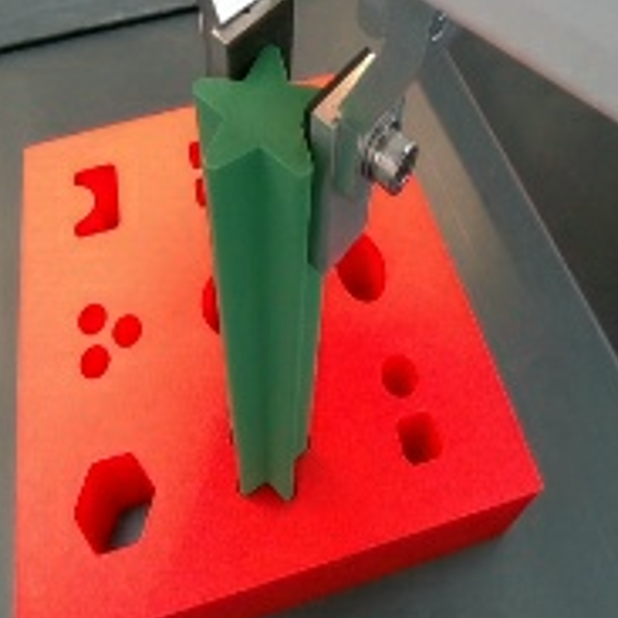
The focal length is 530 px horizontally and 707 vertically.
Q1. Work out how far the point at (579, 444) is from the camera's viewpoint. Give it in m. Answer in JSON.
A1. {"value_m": 0.30}

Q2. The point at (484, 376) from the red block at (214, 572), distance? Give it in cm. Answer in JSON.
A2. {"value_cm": 14}

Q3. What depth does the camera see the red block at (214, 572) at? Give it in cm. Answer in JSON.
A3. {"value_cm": 22}

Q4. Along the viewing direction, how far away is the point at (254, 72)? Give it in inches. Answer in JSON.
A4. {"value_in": 5}

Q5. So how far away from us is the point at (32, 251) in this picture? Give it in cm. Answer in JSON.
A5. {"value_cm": 28}

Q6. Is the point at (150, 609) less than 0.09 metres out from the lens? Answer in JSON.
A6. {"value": false}

